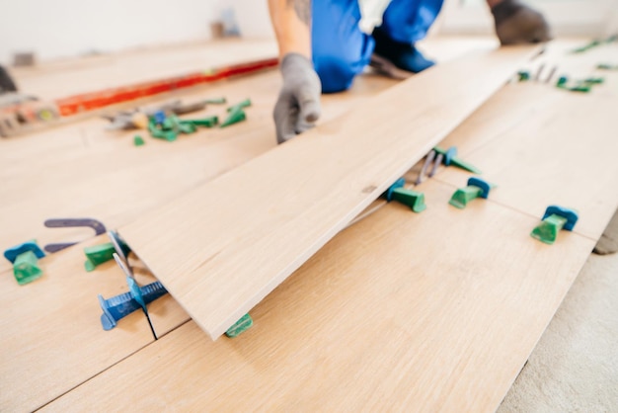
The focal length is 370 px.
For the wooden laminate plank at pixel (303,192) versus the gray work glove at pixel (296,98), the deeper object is the gray work glove.
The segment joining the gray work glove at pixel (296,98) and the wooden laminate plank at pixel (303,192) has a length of 31 centimetres.
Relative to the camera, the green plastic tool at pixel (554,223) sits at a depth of 58 centimetres.
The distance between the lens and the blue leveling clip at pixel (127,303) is 51 centimetres.
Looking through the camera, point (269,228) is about 53 centimetres away.
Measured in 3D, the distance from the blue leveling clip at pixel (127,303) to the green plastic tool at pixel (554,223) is 65 centimetres.
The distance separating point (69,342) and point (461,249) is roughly 58 centimetres.
